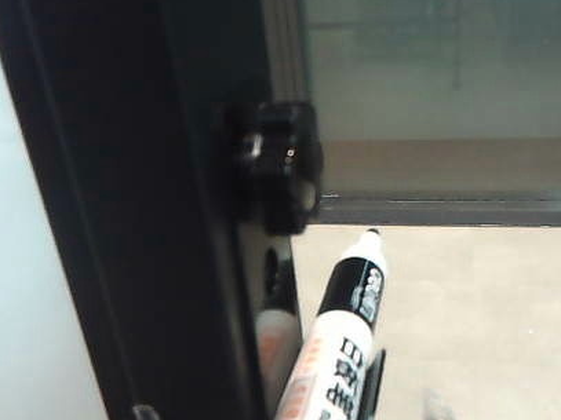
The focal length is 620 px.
Input: Give the pixel coordinates of a pen.
Output: (321, 412)
